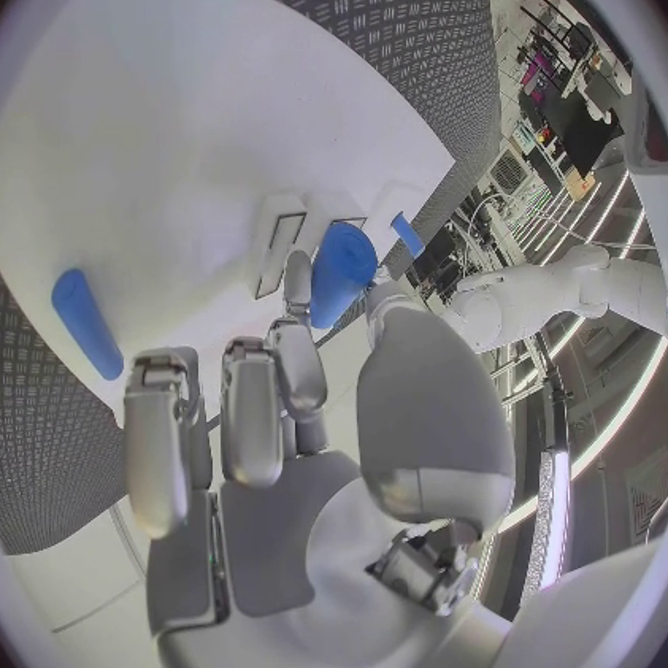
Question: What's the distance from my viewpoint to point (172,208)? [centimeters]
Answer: It's about 6.3 cm away.

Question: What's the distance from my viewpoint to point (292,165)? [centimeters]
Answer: It's about 9.0 cm away.

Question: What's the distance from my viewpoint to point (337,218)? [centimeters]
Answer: It's about 11.7 cm away.

